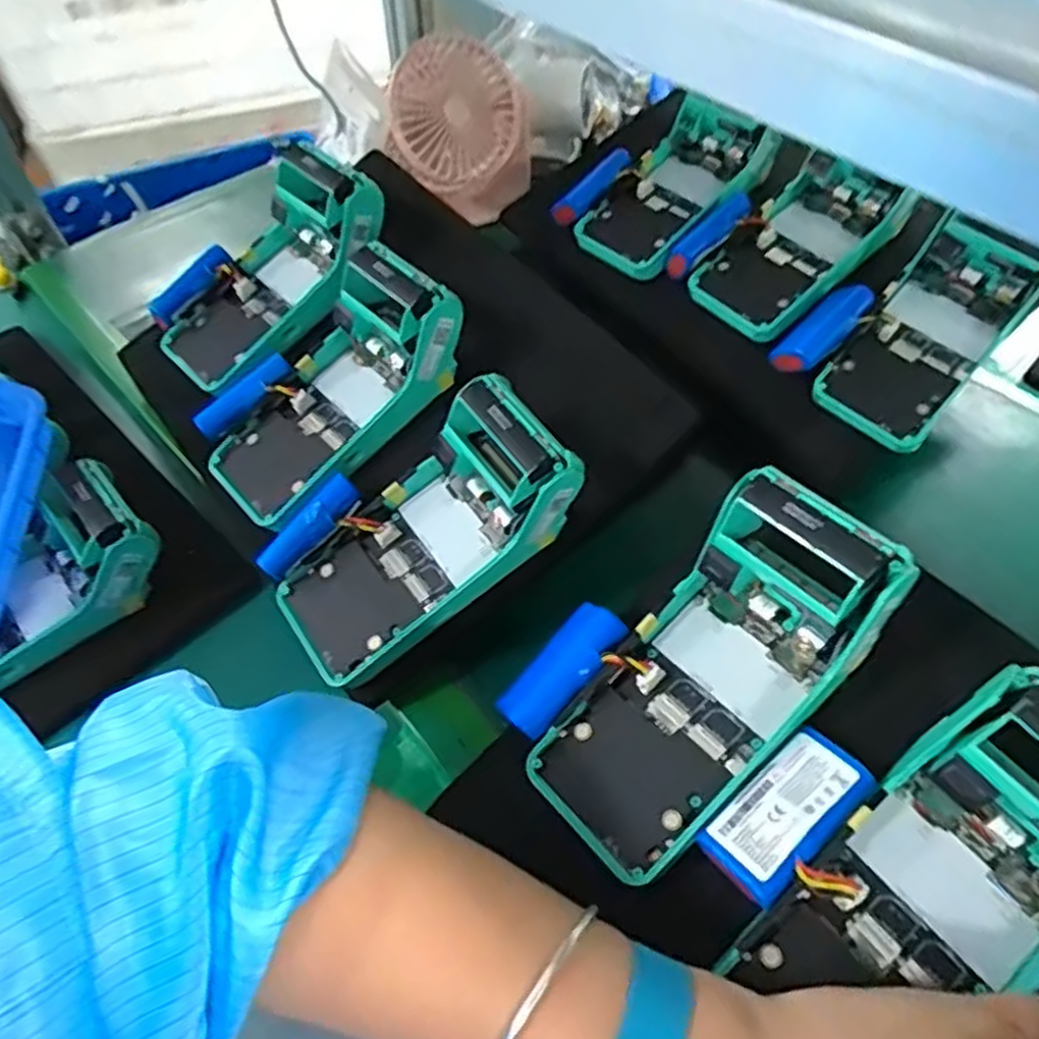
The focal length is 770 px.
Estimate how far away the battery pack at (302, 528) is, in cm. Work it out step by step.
Endpoints: (351, 482), (265, 575)
Real size ≈ 6.8 cm
Size in the image = √((351 − 265)² + (575 − 482)²) = 127 px
Depth = focal length × real size ÷ size in the image = 770 × 6.8 ÷ 127 = 41.2 cm
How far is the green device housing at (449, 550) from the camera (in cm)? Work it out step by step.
Endpoints: (311, 660), (545, 427)
Real size ≈ 17.6 cm
Size in the image = √((545 − 311)² + (660 − 427)²) = 330 px
Depth = focal length × real size ÷ size in the image = 770 × 17.6 ÷ 330 = 41.1 cm
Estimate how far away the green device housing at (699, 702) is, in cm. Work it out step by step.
Endpoints: (848, 513), (587, 848)
Real size ≈ 18.2 cm
Size in the image = √((848 − 587)² + (848 − 513)²) = 425 px
Depth = focal length × real size ÷ size in the image = 770 × 18.2 ÷ 425 = 33.0 cm
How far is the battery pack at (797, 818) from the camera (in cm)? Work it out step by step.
Endpoints: (847, 753), (728, 878)
Real size ≈ 6.8 cm
Size in the image = √((847 − 728)² + (878 − 753)²) = 173 px
Depth = focal length × real size ÷ size in the image = 770 × 6.8 ÷ 173 = 30.3 cm
